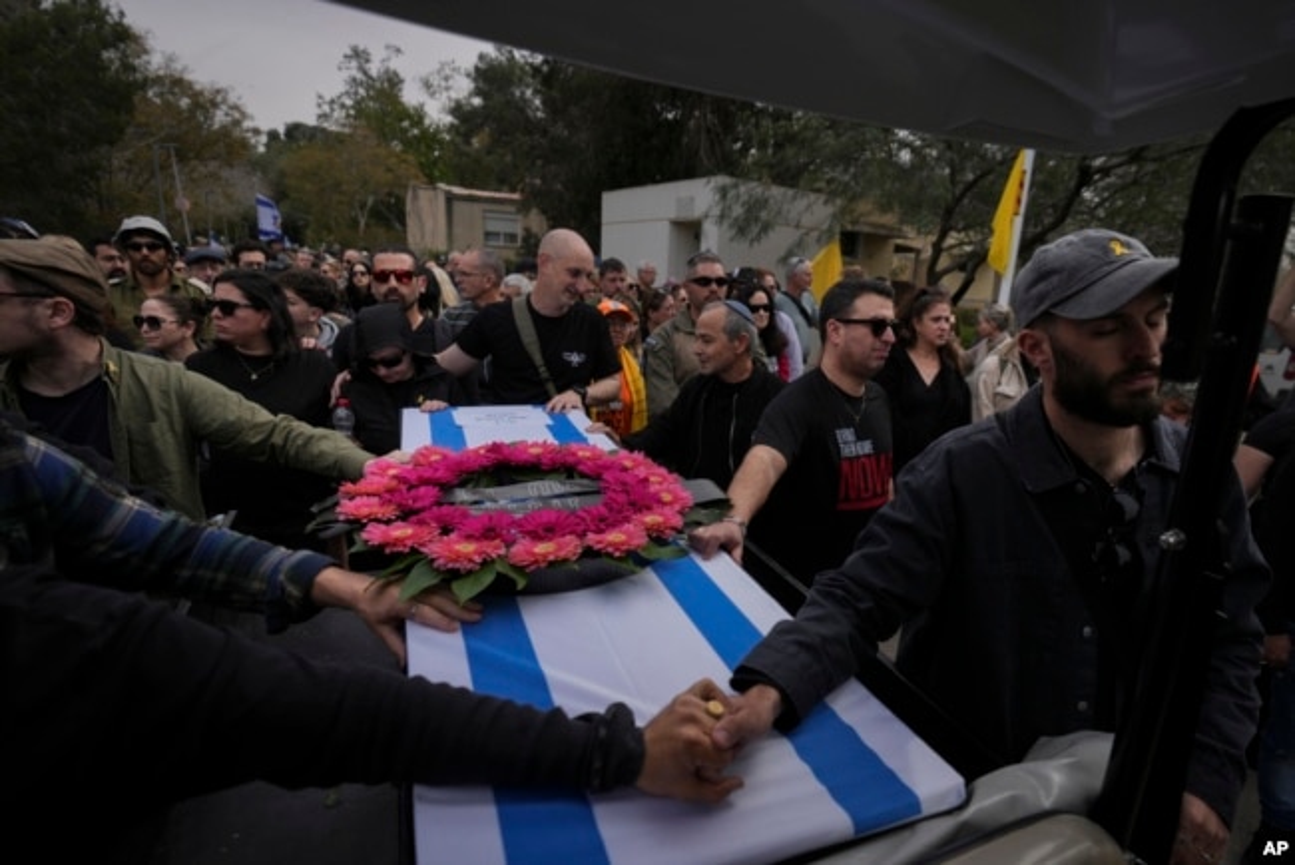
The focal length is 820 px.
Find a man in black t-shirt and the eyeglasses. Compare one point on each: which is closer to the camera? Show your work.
Man in black t-shirt: pixel (819, 449), depth ≈ 197.4 cm
Eyeglasses: pixel (1116, 535), depth ≈ 114.3 cm
Compare the depths: 114.3 < 197.4
Closer: eyeglasses
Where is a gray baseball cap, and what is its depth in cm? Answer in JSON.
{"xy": [1086, 276], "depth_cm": 110.5}
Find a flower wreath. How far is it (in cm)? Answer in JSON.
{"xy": [513, 519], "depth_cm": 140.3}
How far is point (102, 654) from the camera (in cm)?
77.4
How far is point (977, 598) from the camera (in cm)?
119.9
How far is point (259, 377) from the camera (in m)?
2.304
